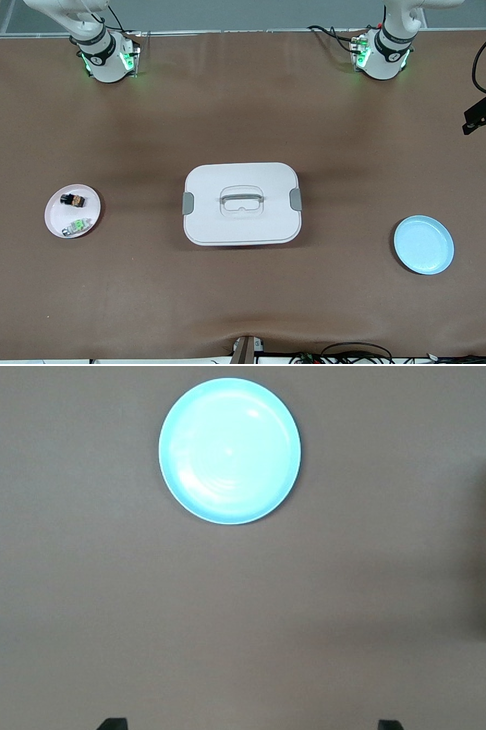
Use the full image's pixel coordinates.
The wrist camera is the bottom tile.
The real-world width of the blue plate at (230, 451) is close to 18.6 centimetres.
